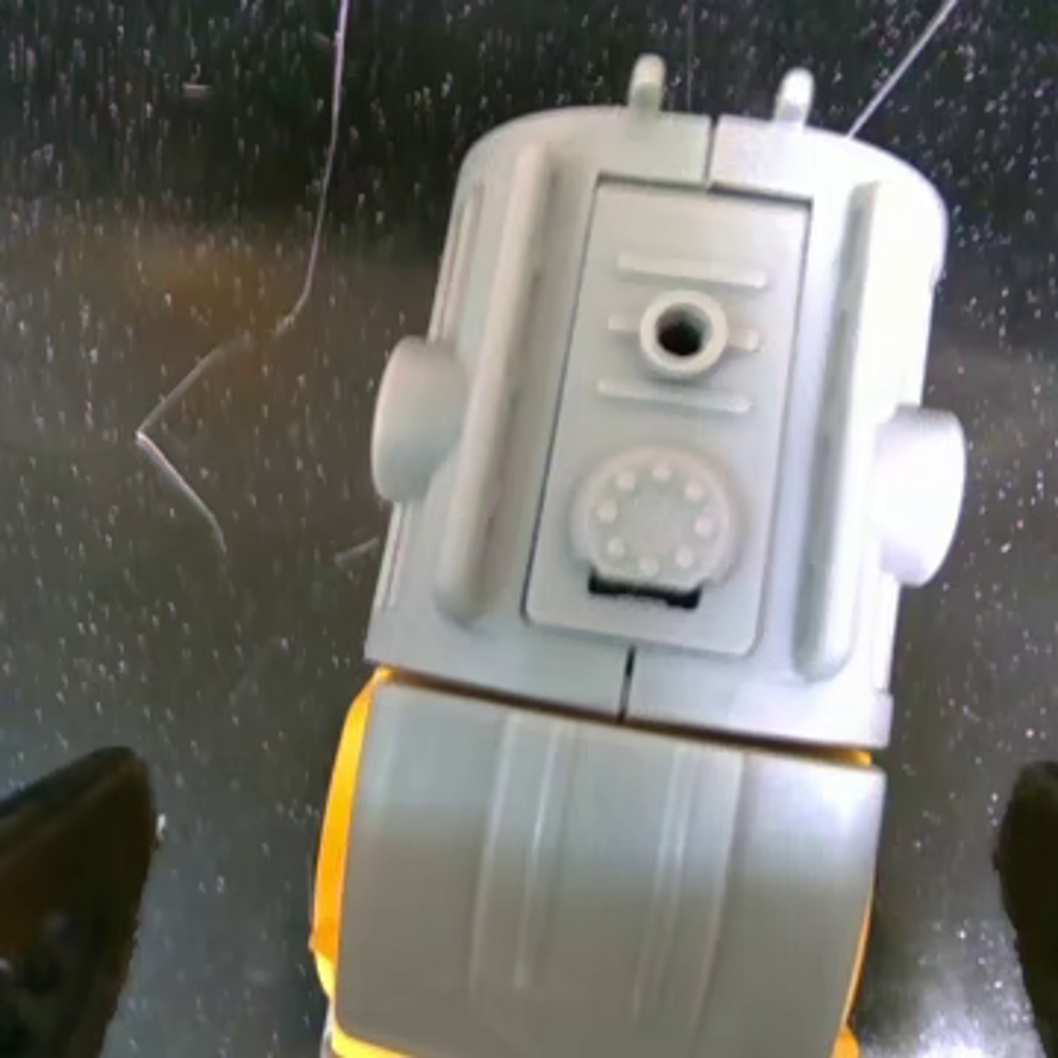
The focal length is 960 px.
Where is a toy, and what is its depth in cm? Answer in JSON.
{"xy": [668, 468], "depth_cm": 7.0}
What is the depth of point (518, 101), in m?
0.157
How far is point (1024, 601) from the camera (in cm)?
13.6
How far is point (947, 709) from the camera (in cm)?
13.4
